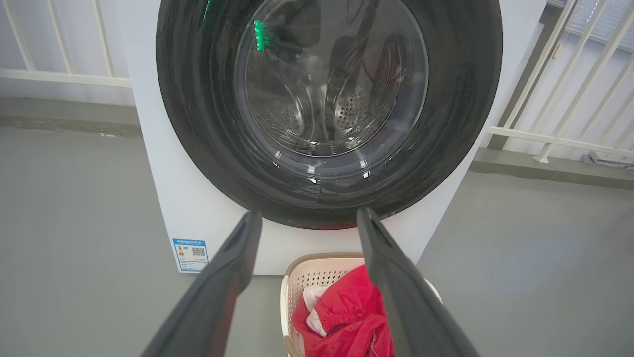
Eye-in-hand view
What's the camera depth reading for the spot at (x=132, y=307)? No need to be exact.
~49 cm
Determine whether the spot at (x=92, y=271) is positioned farther from the camera than the spot at (x=81, y=125). Reply YES or NO.
NO
What is the Euclidean distance between the spot at (x=155, y=218) and the spot at (x=81, y=125)? No need to be exact.
~68 cm
Using depth, how far is the spot at (x=424, y=147) from the spot at (x=92, y=271)? No need to be exact.
~76 cm
What's the depth of the spot at (x=582, y=122) in this frame? No need to be exact.
~124 cm
Does the camera see the spot at (x=269, y=240) from a shorter distance than the spot at (x=155, y=218)? Reply YES or NO.
YES
